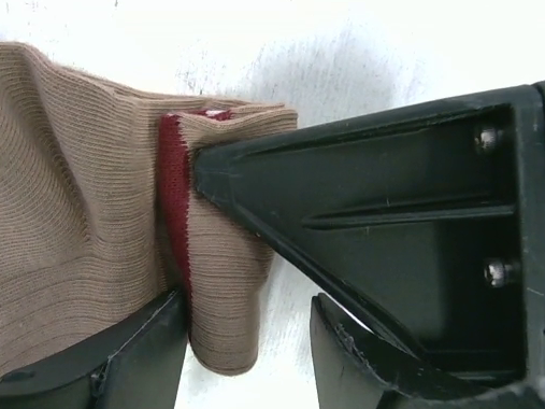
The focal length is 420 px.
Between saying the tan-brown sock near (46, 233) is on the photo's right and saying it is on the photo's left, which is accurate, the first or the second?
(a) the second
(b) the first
a
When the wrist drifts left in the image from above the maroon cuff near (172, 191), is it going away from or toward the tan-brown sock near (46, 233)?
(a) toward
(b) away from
a
